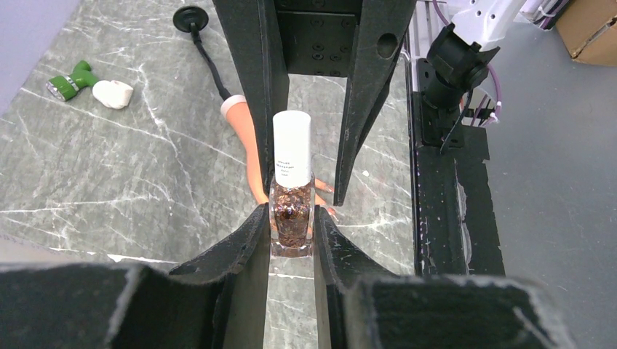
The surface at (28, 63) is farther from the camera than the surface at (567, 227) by 10.2 cm.
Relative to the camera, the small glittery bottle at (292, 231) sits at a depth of 15.0 cm.
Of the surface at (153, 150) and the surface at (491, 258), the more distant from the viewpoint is the surface at (153, 150).
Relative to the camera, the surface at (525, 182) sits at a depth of 50.6 cm.
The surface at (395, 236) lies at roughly 46.3 cm from the camera.
